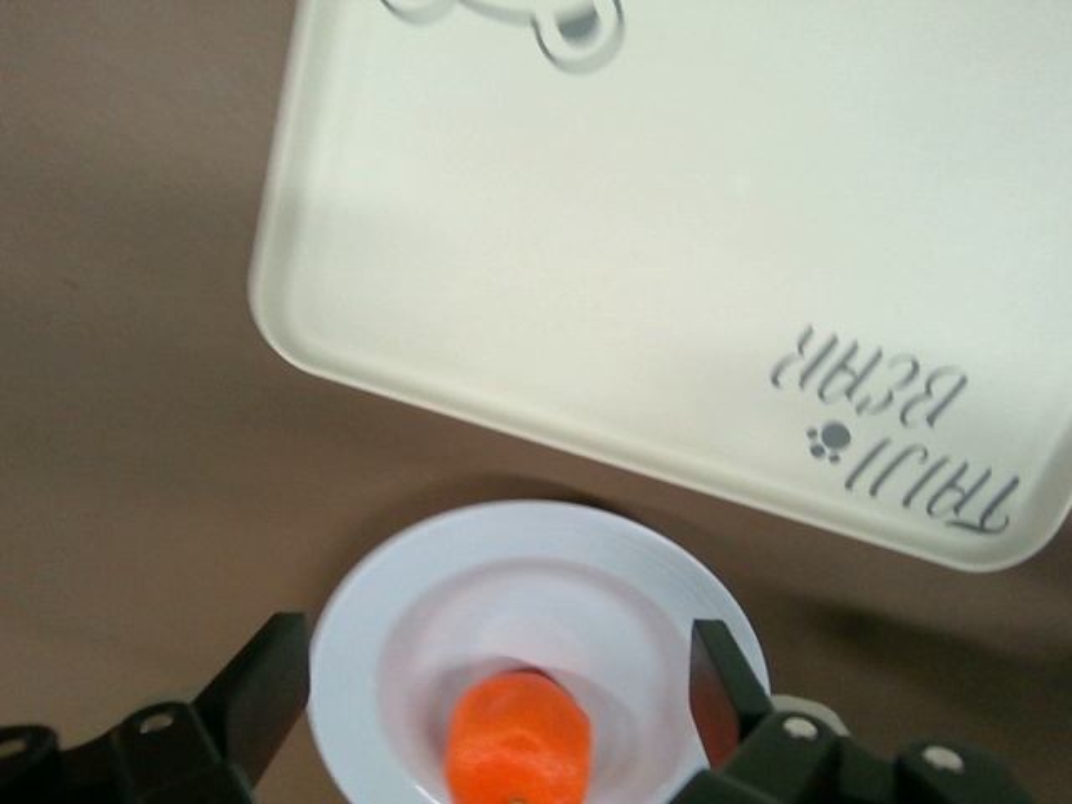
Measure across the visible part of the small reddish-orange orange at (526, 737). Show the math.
Actual span ≈ 7.0 cm
Edges: (446, 737), (592, 737)
Apparent span = 592 - 446 = 146 px
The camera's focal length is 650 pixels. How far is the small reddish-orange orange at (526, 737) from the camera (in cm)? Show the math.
Depth = focal length * actual span / apparent span = 650 * 7.0 / 146 = 31.2 cm
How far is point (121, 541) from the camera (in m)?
0.338
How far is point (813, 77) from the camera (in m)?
0.261
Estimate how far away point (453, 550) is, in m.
0.297
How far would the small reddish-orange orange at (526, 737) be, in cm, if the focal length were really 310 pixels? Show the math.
Depth = focal length * actual span / apparent span = 310 * 7.0 / 146 = 14.9 cm
